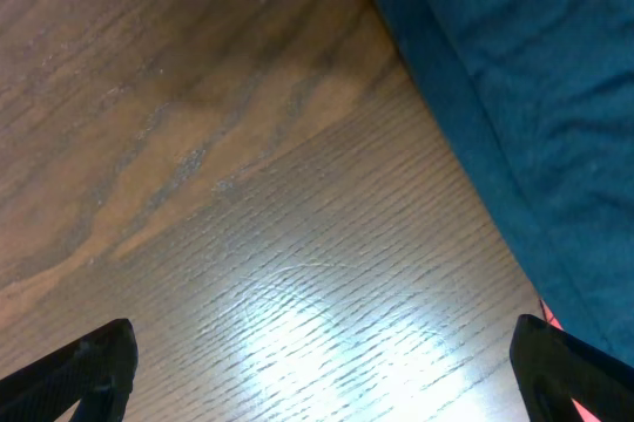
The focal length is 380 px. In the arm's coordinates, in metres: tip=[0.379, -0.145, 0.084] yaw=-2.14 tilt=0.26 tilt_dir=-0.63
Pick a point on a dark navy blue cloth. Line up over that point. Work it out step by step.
Dark navy blue cloth: pixel (557, 81)
Going straight down, the gripper lands at: (318, 249)
Gap right in the image: about 0.101 m
Gap up in the image: about 0.078 m
Image right, in the arm's axes = (cos(yaw), sin(yaw)) = (cos(-2.14), sin(-2.14)) = (-0.539, -0.842)
Image up, in the arm's axes = (-sin(yaw), cos(yaw)) = (0.842, -0.539)
Move = gap right * image right + gap up * image up = 0.101 * (-0.539, -0.842) + 0.078 * (0.842, -0.539) = (0.011, -0.127) m
New position = tip + move = (0.379, -0.145) + (0.011, -0.127) = (0.390, -0.272) m
Length of the move = sqrt(0.011^2 + (-0.127)^2) = 0.127 m
Lined up to begin with (within 0.02 m)? 0.127 >= 0.02, so no
